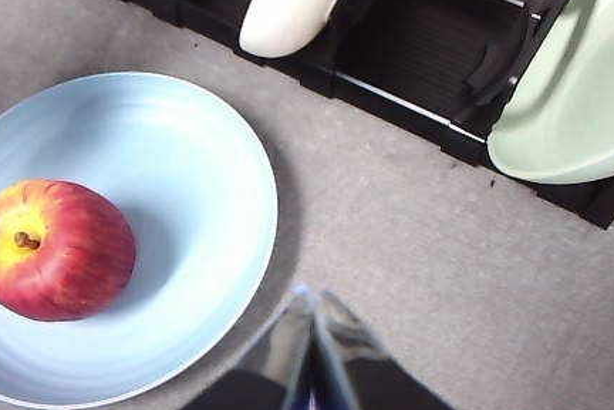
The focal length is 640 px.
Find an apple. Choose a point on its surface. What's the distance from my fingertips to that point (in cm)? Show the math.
Where the fingertips would meet: pixel (313, 309), depth: about 13.4 cm
Apple: pixel (54, 245), depth: about 29.4 cm
Ahead = object depth - fingertip depth = 29.4 - 13.4 = 16.0 cm
Right of the fingertips: about -11.9 cm
Down from the fingertips: about 0.1 cm
Distance = sqrt(ahead^2 + right^2 + down^2) = sqrt(16.0^2 + (-11.9)^2 + 0.1^2) = 19.9 cm
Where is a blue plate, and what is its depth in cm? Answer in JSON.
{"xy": [149, 141], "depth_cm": 39.7}
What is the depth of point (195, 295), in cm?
34.9
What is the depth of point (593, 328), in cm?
33.0
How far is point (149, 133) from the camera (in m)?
0.399
